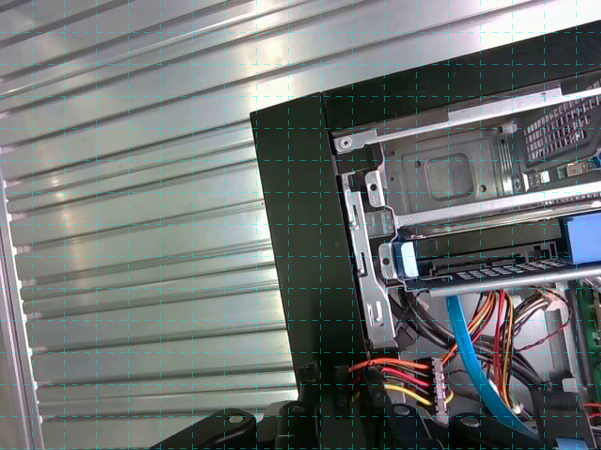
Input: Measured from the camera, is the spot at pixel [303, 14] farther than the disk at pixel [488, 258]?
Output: yep
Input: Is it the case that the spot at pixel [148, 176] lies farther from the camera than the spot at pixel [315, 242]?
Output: yep
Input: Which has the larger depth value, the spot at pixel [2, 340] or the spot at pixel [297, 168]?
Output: spot at pixel [2, 340]
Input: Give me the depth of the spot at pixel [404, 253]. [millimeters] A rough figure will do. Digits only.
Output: 170
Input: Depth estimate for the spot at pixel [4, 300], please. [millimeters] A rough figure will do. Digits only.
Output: 419
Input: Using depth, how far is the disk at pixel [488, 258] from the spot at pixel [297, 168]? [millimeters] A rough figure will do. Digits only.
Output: 99
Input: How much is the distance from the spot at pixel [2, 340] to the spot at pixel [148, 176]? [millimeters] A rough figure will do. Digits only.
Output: 262
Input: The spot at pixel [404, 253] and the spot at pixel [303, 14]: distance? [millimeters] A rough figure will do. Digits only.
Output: 272
